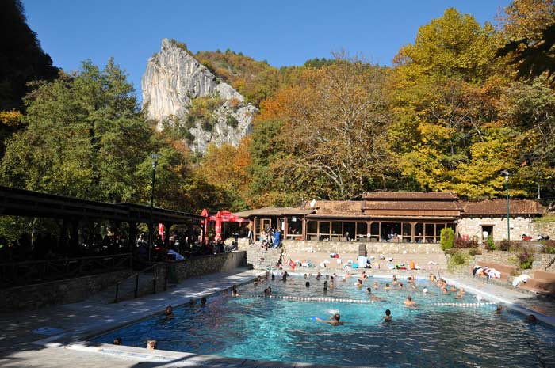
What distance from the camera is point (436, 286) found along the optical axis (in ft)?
76.6

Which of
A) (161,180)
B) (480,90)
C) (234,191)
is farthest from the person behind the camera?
(234,191)

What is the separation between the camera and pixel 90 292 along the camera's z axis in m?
14.9

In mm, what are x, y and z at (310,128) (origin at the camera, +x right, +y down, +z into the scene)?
(3511, -5922, 45781)

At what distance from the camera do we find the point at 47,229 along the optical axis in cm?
2503

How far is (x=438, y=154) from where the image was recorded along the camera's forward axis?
44.3 meters

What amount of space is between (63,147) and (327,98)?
26.7 m

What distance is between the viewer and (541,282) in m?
19.3

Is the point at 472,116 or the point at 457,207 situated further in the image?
the point at 472,116

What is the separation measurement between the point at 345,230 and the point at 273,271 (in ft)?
57.2

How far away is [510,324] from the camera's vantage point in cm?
1440

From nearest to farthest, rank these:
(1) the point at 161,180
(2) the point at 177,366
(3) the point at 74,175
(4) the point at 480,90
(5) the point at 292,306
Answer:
(2) the point at 177,366
(5) the point at 292,306
(3) the point at 74,175
(1) the point at 161,180
(4) the point at 480,90

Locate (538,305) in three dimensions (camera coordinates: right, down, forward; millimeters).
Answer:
(9904, 4629, 16266)

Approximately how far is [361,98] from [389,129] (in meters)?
4.90

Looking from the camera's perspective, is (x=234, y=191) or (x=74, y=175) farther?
(x=234, y=191)

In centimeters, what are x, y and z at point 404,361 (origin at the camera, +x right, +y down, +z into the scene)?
(302, 422, 1019)

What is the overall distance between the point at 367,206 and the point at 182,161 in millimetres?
22415

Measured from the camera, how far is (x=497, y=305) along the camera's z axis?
666 inches

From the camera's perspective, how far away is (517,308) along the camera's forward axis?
15977 mm

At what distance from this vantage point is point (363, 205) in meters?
39.5

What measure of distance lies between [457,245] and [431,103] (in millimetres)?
17212

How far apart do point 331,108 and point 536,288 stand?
1190 inches

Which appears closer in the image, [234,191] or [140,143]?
[140,143]
